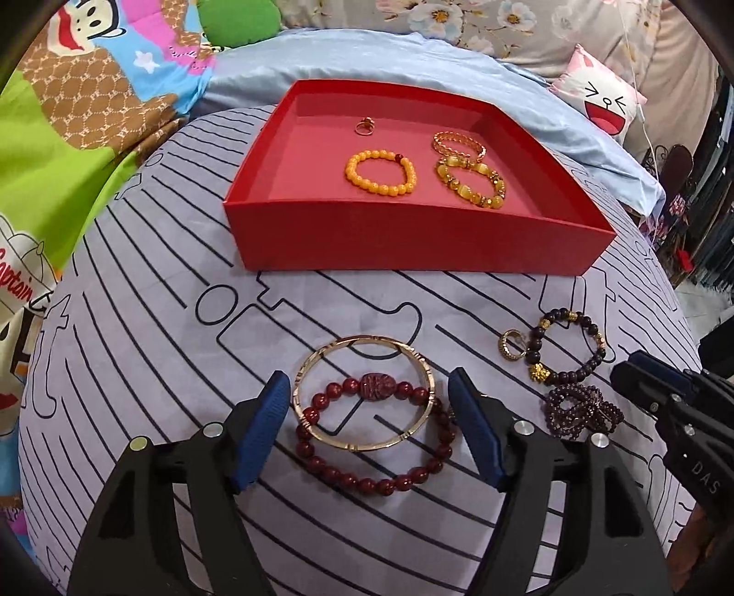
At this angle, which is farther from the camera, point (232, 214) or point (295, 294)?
point (295, 294)

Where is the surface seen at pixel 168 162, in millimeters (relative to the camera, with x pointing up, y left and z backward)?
(142, 208, -216)

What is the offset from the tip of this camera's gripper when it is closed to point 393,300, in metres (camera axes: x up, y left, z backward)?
(0.033, -0.014, -0.019)

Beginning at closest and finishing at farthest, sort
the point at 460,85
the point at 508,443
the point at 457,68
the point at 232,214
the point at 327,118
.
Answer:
the point at 508,443 < the point at 232,214 < the point at 327,118 < the point at 460,85 < the point at 457,68

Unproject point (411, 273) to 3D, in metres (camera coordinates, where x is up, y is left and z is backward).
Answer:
(0.014, -0.025, -0.160)

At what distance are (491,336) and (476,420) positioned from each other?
0.070 meters

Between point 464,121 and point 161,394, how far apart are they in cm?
39.3

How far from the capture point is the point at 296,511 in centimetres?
9.0

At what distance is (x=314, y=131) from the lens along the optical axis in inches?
9.89

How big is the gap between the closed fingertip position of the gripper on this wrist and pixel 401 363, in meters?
0.017

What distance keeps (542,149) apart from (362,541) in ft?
1.032

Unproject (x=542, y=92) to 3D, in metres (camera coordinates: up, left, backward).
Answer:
(0.711, -0.603, -0.636)

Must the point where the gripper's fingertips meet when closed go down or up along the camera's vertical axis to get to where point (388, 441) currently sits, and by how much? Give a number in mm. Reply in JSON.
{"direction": "down", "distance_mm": 28}

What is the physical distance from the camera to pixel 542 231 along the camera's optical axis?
13.3 cm

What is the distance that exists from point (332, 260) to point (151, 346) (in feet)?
0.369

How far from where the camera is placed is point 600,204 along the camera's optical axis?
0.262 meters

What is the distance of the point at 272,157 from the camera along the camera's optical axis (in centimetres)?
18.5

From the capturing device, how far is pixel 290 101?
0.725 feet

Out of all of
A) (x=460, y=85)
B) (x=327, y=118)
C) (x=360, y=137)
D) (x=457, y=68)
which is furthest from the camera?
(x=457, y=68)

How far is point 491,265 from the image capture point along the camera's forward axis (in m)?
0.158

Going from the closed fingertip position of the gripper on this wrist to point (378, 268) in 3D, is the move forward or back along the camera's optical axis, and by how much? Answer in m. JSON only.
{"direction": "forward", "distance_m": 0.025}

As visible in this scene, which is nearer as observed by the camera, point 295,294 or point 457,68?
point 295,294

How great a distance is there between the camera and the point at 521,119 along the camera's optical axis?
38.1cm

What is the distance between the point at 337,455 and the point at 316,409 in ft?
0.072

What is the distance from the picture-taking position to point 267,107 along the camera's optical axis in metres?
0.296

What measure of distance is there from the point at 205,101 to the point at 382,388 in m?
0.513
